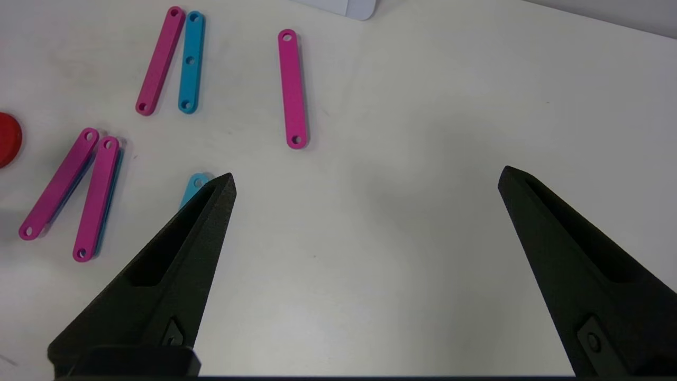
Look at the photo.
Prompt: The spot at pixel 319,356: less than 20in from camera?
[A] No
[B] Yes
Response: [B]

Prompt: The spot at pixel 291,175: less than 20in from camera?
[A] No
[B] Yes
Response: [B]

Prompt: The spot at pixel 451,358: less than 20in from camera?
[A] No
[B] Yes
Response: [B]

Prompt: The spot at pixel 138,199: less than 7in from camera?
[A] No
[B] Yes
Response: [A]

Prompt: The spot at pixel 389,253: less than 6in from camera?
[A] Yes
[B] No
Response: [B]

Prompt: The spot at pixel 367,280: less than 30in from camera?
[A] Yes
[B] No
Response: [A]

